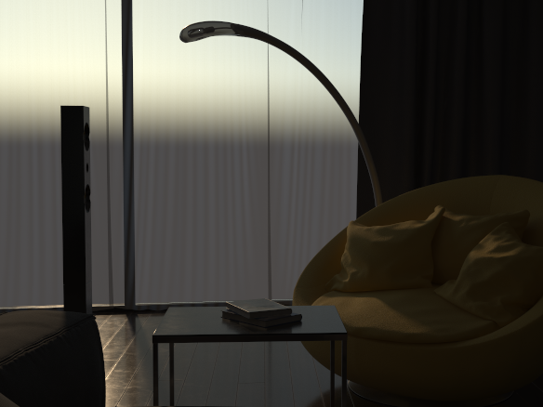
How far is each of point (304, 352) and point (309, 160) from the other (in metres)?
1.69

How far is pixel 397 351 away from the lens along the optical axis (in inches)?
133

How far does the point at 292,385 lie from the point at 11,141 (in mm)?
2793

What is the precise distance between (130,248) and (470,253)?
108 inches

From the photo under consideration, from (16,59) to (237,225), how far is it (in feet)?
6.02

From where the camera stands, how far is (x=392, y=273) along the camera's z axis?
392cm

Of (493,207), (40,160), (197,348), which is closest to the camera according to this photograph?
(493,207)

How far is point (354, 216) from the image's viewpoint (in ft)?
19.3

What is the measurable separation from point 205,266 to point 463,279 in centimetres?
254

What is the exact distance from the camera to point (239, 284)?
5834mm

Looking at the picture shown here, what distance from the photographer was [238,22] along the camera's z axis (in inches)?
222

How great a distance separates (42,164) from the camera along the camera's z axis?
5.59 metres

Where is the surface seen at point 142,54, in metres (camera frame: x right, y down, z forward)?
(-0.88, -1.02, 5.68)

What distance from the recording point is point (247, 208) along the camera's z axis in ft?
19.0

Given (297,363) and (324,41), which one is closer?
(297,363)

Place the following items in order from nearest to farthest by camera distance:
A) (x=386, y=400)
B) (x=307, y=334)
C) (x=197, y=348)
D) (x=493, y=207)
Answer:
(x=307, y=334) → (x=386, y=400) → (x=493, y=207) → (x=197, y=348)

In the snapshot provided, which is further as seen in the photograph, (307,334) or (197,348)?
(197,348)

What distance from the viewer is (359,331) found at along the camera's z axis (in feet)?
11.5

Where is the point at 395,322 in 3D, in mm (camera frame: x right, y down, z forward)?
(532, 513, 3483)

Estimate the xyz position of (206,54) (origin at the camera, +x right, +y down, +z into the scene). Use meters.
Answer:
(-0.44, -1.02, 5.65)

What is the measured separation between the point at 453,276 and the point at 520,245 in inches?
17.5

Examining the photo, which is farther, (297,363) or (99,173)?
(99,173)

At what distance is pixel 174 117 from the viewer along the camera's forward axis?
570 cm
